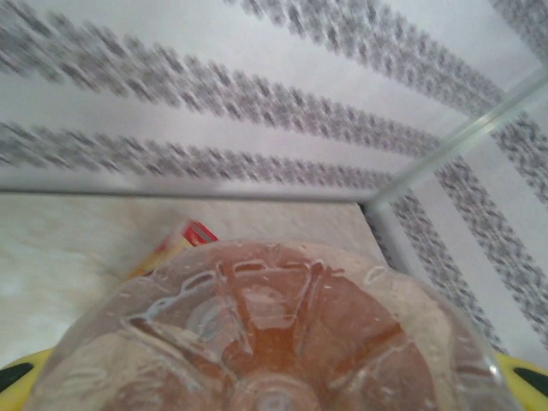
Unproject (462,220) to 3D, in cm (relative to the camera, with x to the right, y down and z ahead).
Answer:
(41.9, 2.6, 72.1)

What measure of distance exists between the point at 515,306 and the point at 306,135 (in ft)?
1.734

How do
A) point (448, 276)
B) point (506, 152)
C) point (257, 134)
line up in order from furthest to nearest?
point (448, 276)
point (506, 152)
point (257, 134)

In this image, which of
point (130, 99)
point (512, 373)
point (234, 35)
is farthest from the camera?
point (130, 99)

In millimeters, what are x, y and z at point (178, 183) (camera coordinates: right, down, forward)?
(-142, -39, 533)

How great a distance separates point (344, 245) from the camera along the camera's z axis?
2.367 ft

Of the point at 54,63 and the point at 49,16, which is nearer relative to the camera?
the point at 49,16

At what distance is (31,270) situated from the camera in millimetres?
373

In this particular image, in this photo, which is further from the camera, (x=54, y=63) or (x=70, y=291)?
(x=70, y=291)

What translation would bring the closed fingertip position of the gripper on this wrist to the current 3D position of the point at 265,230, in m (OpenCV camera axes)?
(-0.007, 0.006, 0.516)

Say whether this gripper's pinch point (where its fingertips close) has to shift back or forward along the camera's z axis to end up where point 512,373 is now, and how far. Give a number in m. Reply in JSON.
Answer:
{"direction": "back", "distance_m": 0.032}

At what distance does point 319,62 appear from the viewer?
410mm

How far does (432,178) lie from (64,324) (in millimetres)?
753

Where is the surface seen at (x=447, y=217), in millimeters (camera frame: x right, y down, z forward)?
(399, 21, 747)

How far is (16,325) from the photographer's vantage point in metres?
0.340

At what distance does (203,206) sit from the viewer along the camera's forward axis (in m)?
0.559

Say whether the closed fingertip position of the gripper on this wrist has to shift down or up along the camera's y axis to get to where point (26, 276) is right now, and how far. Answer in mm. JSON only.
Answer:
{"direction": "down", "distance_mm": 41}

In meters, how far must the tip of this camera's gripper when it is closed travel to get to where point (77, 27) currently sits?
0.311

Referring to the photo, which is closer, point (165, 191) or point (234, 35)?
point (234, 35)

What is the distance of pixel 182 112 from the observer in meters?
0.407

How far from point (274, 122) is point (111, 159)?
226 millimetres

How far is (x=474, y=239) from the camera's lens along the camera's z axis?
0.703m

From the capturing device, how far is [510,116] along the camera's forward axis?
2.138 ft

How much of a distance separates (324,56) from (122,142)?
0.268 m

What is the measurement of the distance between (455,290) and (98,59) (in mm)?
775

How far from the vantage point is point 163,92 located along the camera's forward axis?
1.217 ft

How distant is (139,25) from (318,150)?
0.363m
